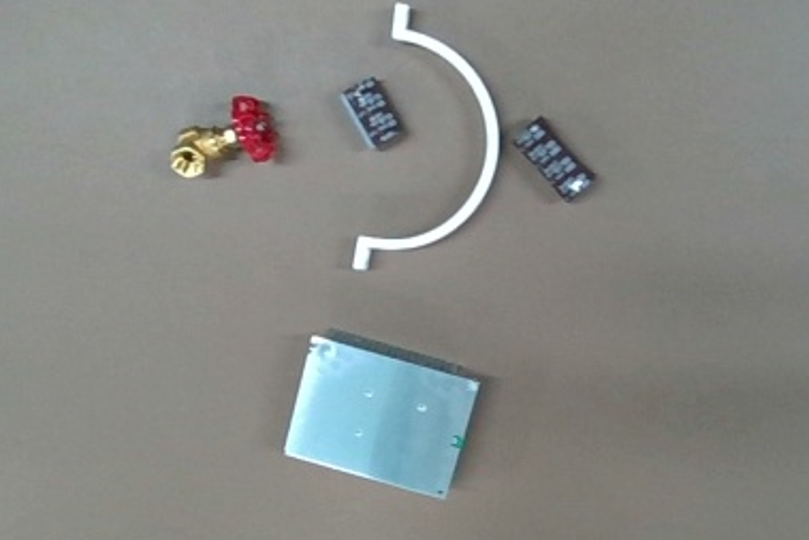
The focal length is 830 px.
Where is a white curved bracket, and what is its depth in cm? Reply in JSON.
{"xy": [368, 246], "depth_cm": 62.6}
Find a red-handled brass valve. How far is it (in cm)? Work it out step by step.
Position in the image: (201, 146)
Edge pixels: (175, 146), (271, 124)
Span in the image = sqrt((271 - 175)^2 + (146 - 124)^2) = 98 px
Physical span: about 7.6 cm
Distance = focal length * physical span / span in the image = 830 * 7.6 / 98 = 64.4 cm
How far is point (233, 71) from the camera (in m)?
0.637
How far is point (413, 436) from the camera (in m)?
0.630
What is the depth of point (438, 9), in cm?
61.7
